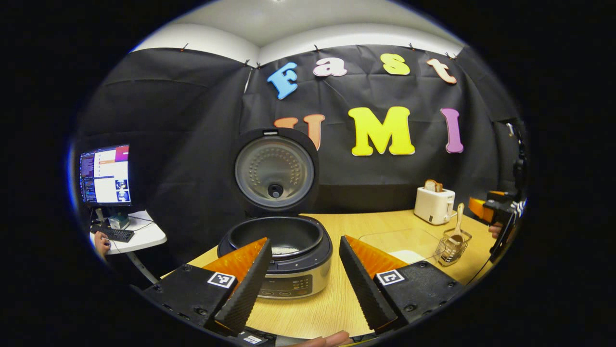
Question: Is the toaster at pixel (434, 205) or is the spot at pixel (186, 183) the farther one from the camera?
(a) the spot at pixel (186, 183)
(b) the toaster at pixel (434, 205)
Answer: a

Question: i need the depth for the spot at pixel (243, 261)
(a) 55 millimetres
(b) 90 millimetres
Answer: b

Question: Tell me if the spot at pixel (392, 151) is beyond 400 millimetres from the camera.
(a) Yes
(b) No
Answer: a

Question: Distance from camera: which is greater, the spot at pixel (412, 116) or the spot at pixel (287, 218)?
(a) the spot at pixel (287, 218)
(b) the spot at pixel (412, 116)
Answer: b

